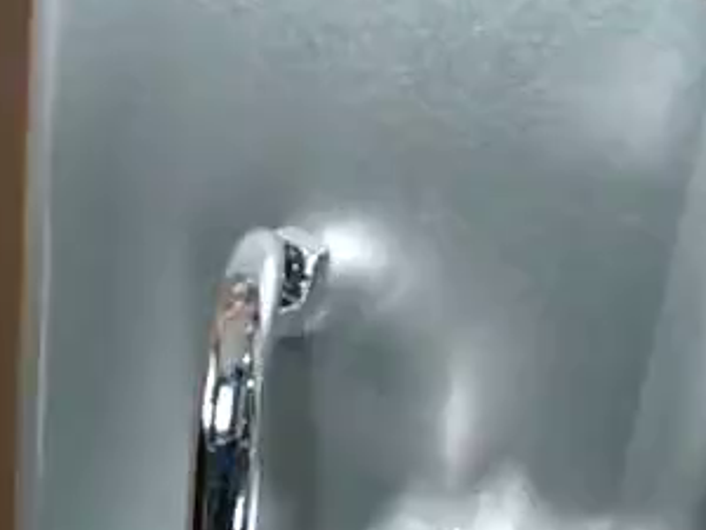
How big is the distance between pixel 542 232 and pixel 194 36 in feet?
0.234

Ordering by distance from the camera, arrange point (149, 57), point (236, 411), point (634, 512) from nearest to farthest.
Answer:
point (236, 411) < point (634, 512) < point (149, 57)

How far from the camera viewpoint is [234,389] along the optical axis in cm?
12.8

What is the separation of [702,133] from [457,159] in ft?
0.120

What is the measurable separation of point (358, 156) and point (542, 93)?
32 millimetres

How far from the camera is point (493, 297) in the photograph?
15.5 cm

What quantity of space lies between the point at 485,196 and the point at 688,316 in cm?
3.6

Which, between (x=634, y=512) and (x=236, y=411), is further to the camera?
(x=634, y=512)

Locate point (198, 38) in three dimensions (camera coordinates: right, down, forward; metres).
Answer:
(-0.028, -0.041, 0.167)

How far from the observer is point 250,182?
168mm

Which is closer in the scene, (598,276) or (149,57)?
(598,276)

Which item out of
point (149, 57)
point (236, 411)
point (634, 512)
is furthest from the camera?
point (149, 57)

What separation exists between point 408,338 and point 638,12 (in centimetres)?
6.2

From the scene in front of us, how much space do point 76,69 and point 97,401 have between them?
66 mm

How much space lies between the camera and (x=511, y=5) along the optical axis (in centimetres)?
14.7

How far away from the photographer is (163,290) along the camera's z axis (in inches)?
6.91

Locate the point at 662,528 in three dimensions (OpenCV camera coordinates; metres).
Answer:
(0.049, 0.042, 0.147)

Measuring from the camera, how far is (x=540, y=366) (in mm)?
154

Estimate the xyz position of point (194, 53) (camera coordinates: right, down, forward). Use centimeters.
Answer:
(-2.9, -3.8, 16.8)

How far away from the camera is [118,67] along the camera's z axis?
173 millimetres

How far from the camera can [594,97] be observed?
0.144 meters

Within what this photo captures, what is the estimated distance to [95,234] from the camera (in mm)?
179
